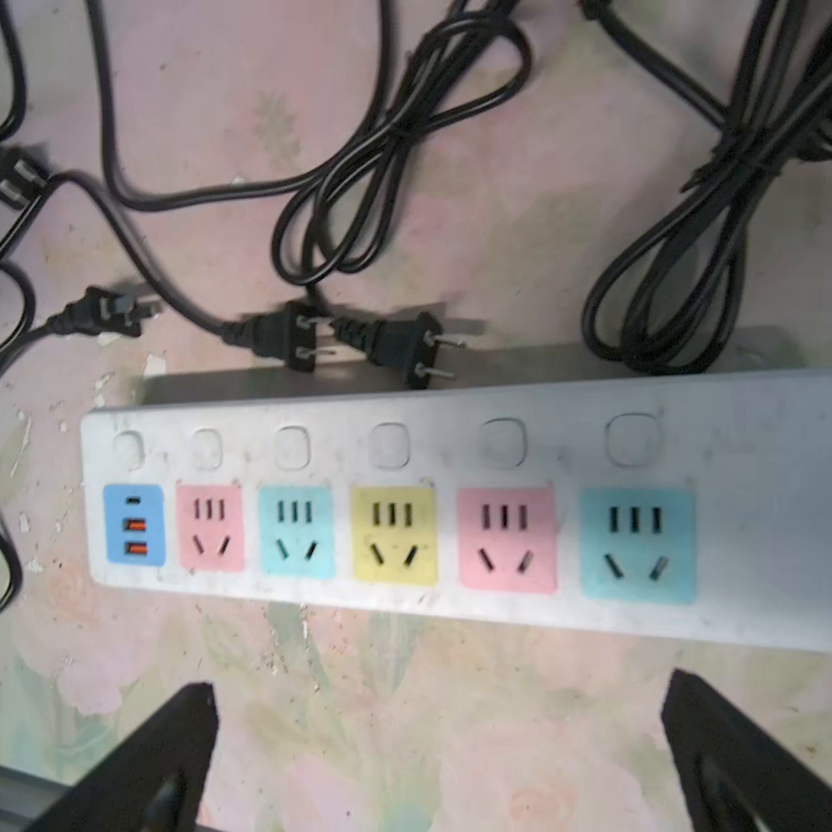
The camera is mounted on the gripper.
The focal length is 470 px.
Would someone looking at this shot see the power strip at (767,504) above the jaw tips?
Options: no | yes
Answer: yes
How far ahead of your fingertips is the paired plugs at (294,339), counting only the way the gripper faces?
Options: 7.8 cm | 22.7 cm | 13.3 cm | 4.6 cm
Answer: 13.3 cm
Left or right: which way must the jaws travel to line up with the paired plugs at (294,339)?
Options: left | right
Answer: left
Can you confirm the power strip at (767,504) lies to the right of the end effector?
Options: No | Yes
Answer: Yes
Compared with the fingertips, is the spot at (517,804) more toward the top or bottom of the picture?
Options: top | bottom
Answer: bottom
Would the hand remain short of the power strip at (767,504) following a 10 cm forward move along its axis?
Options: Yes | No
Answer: No
